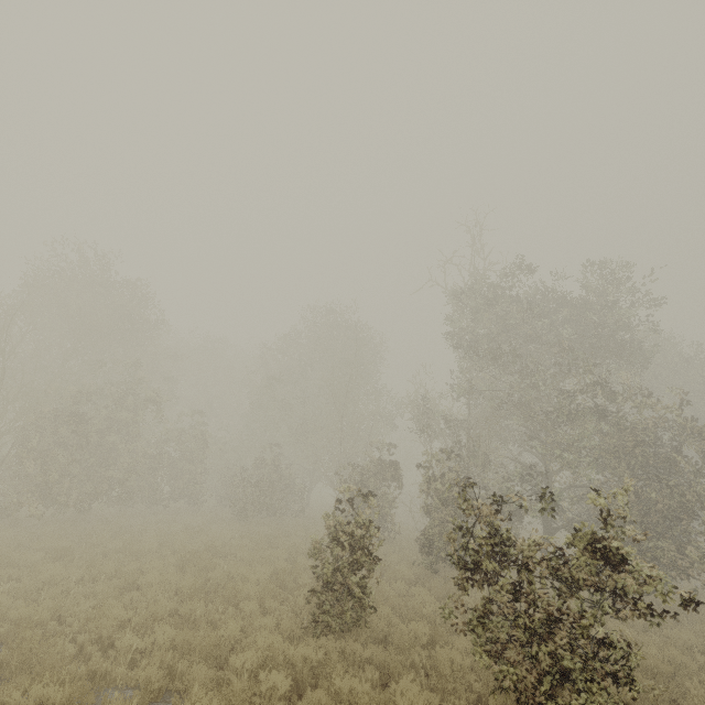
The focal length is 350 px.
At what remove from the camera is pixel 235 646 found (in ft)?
22.3

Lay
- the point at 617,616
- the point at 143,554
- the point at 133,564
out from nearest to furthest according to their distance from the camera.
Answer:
the point at 617,616 < the point at 133,564 < the point at 143,554

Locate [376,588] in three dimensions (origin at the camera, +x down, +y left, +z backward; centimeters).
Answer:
(715, -72, -1066)

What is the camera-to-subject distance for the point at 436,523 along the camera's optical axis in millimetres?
12727

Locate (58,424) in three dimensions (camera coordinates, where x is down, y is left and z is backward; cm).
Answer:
(299, 1215, -1459)

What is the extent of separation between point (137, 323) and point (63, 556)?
13841 mm

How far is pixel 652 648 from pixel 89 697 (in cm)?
1135

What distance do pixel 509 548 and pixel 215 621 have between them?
6.78 meters

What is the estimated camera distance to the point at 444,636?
303 inches

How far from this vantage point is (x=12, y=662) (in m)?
5.12

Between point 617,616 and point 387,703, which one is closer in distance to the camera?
point 617,616

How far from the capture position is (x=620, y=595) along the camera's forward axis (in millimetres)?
4867

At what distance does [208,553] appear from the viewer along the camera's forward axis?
40.8 ft

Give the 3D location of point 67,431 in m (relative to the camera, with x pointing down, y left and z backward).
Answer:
(3.32, 12.02, -14.88)

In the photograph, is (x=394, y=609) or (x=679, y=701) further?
(x=394, y=609)

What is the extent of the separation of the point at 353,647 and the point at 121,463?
16.6m

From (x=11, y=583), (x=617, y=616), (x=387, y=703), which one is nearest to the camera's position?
(x=617, y=616)

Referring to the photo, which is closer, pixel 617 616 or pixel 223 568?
pixel 617 616

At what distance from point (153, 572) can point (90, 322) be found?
14.2 meters

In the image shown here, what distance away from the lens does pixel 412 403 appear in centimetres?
1906

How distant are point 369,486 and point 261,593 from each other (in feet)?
31.6

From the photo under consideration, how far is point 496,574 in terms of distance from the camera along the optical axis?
5809mm

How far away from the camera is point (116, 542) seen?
1259 cm
